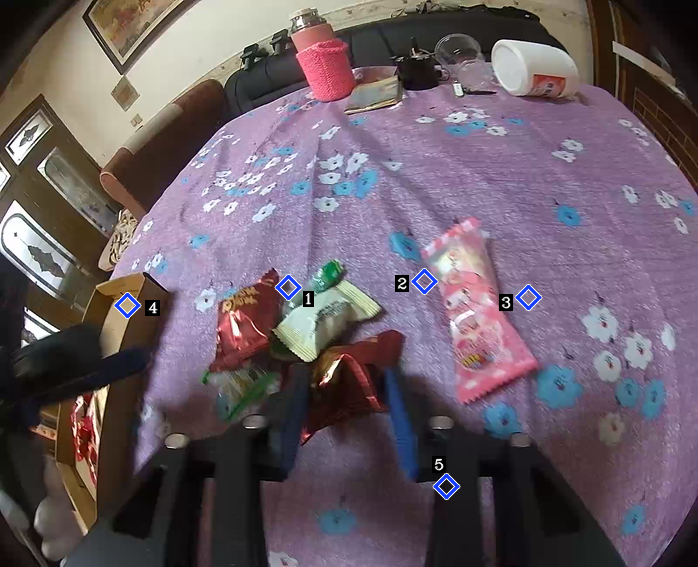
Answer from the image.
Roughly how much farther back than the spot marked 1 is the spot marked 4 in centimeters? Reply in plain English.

The spot marked 4 sits 9.0 cm further back.

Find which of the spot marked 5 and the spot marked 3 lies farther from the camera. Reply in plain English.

The spot marked 3 lies farther out.

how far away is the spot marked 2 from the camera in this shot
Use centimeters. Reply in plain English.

About 15.0 cm from the camera.

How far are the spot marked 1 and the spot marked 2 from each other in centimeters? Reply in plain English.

Around 9.2 cm, point to point.

